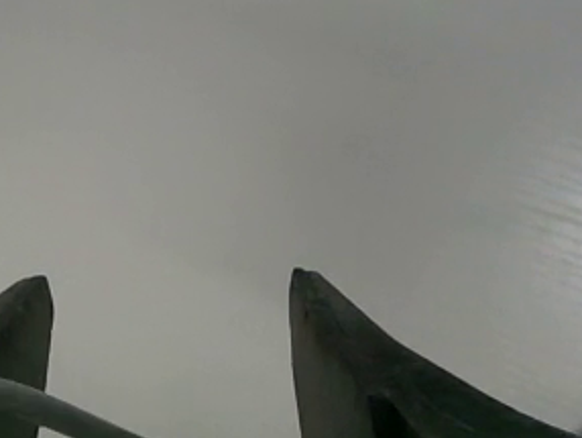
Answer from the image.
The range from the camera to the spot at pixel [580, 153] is 26.4 centimeters.
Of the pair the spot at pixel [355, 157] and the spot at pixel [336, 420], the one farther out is the spot at pixel [355, 157].
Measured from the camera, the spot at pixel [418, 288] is 26.8 centimeters away.
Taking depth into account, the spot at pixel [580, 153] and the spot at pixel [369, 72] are 7.5 centimeters apart.
